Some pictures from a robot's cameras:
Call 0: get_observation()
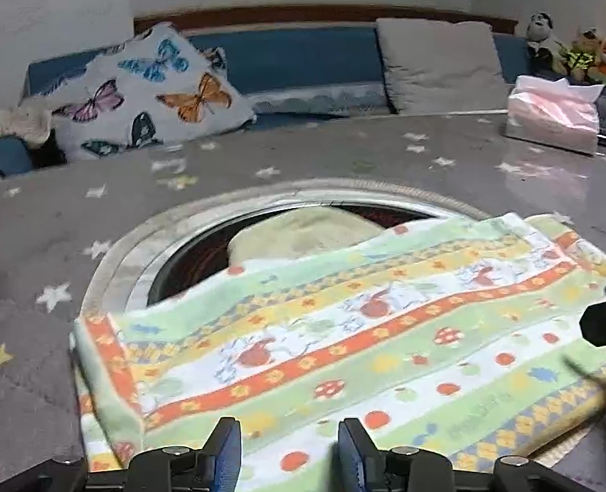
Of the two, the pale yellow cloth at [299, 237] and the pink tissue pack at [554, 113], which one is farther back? pink tissue pack
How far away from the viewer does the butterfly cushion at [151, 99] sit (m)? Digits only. 1.442
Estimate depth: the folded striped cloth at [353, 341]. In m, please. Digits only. 0.224
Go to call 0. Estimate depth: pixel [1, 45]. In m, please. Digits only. 1.543
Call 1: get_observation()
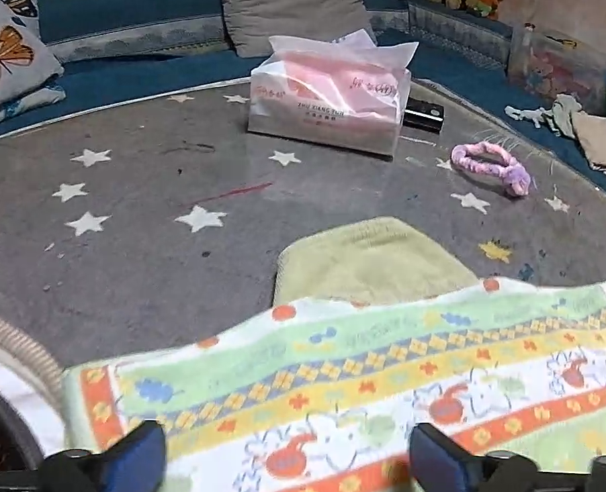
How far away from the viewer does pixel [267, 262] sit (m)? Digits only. 0.268
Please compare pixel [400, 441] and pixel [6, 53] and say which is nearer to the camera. pixel [400, 441]
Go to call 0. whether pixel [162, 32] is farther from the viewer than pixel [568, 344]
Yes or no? Yes.
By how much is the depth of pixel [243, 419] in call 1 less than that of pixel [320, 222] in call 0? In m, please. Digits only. 0.183
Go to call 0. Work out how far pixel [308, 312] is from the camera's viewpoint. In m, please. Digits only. 0.243
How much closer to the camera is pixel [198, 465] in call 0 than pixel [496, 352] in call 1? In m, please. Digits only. 0.098
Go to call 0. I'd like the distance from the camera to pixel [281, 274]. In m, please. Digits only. 0.273
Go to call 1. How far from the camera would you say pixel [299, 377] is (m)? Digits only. 0.180
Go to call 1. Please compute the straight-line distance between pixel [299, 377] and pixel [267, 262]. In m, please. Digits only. 0.098
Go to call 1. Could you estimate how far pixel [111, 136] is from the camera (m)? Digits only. 0.379
